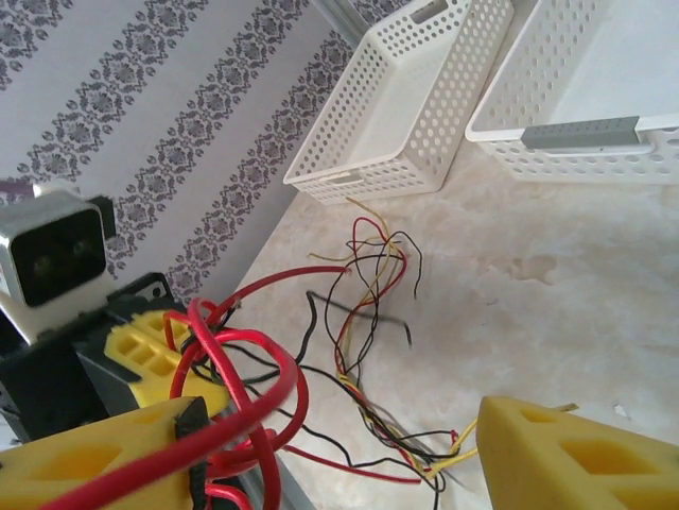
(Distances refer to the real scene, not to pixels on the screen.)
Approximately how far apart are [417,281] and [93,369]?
31.7 cm

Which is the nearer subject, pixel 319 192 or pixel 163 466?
pixel 163 466

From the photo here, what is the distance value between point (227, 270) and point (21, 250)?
0.638 metres

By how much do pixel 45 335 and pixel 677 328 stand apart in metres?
0.355

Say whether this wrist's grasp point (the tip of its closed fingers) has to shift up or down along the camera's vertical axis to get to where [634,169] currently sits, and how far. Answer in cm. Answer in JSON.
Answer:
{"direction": "up", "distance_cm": 10.1}

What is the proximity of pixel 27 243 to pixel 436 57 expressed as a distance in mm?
648

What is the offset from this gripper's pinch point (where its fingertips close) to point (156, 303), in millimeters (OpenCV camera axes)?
(-100, -11, 133)

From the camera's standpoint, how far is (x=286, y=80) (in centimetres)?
80.4

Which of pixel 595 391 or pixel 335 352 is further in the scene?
pixel 335 352

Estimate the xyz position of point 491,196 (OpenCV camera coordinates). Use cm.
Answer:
(15.5, -6.5, 42.6)

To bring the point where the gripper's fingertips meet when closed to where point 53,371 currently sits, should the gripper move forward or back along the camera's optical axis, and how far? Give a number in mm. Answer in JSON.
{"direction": "forward", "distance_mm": 99}

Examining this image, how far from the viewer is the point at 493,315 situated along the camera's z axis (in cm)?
35.2

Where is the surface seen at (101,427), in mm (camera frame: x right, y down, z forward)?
(-44, 31, 76)

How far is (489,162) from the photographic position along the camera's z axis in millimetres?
454

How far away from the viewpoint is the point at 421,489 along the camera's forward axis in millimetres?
317

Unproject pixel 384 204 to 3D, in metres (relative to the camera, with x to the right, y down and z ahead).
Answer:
(0.060, -0.073, 0.557)

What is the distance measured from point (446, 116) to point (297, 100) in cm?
42.3

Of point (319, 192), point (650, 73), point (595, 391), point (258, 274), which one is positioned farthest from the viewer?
point (258, 274)

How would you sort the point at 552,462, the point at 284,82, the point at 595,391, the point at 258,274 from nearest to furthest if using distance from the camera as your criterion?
the point at 552,462 < the point at 595,391 < the point at 258,274 < the point at 284,82

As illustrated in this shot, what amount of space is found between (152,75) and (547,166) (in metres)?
0.629

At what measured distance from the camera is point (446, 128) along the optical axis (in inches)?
19.11

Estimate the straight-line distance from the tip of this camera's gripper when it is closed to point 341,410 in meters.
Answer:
0.345

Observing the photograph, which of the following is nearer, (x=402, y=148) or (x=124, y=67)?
(x=402, y=148)

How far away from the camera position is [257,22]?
75.6 cm

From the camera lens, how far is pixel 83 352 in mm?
189

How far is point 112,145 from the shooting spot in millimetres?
670

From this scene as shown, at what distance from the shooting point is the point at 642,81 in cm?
36.5
